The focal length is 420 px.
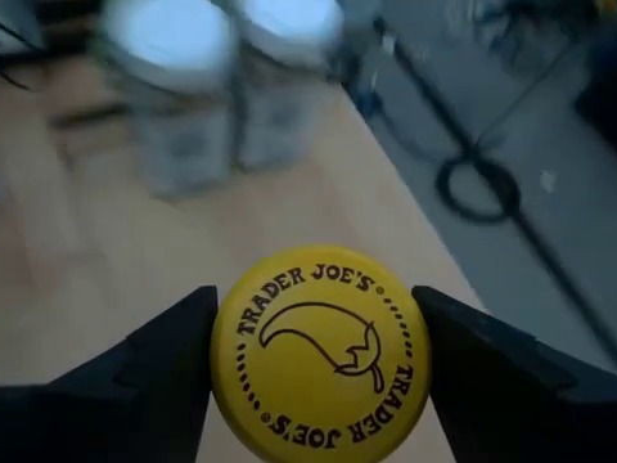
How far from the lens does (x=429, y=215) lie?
4.715 feet

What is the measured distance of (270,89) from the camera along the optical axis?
20.6 cm

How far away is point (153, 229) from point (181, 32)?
0.374 feet

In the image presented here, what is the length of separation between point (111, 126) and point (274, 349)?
230 millimetres

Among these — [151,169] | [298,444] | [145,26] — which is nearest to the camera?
[298,444]

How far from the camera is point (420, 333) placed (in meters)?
0.09

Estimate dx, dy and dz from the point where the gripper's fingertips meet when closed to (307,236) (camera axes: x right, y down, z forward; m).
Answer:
(-0.003, -0.016, 0.150)

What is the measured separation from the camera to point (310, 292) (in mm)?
87

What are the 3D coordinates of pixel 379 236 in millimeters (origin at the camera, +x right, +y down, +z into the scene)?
(45, 3, 272)

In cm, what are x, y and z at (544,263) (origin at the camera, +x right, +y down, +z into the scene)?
(78.9, 10.6, 146.0)

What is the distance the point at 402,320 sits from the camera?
0.09 meters

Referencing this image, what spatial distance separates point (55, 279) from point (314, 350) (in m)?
0.35

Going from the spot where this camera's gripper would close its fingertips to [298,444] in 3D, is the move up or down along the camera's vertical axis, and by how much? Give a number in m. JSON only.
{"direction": "down", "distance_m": 0.021}

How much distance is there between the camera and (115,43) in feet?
0.54

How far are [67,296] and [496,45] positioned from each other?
2.06 meters

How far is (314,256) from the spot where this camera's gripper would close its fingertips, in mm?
23

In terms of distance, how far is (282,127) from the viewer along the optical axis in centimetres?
23.7

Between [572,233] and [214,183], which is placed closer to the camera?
[214,183]

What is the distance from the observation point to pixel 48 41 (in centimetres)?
42.6

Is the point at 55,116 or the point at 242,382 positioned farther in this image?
the point at 55,116

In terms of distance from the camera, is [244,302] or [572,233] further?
[572,233]

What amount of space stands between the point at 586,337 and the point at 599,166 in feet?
2.38

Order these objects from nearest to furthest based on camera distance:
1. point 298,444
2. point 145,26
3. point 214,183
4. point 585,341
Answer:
1. point 298,444
2. point 145,26
3. point 214,183
4. point 585,341

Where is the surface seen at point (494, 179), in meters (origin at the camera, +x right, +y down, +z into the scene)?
(0.668, -0.188, 1.565)

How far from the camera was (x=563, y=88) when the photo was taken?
1867 mm

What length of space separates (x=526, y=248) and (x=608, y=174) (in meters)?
0.56

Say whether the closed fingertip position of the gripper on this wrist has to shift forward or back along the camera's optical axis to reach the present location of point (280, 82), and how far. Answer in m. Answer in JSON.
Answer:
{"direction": "forward", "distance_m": 0.095}
